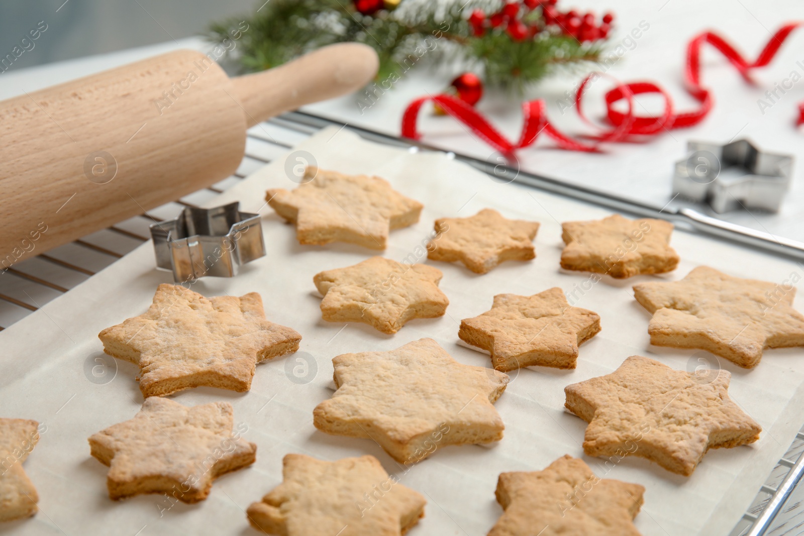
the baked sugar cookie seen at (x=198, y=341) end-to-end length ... 7.6 centimeters
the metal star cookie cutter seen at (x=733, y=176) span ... 5.6 centimeters
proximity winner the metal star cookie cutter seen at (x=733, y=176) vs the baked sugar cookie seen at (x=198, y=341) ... the baked sugar cookie
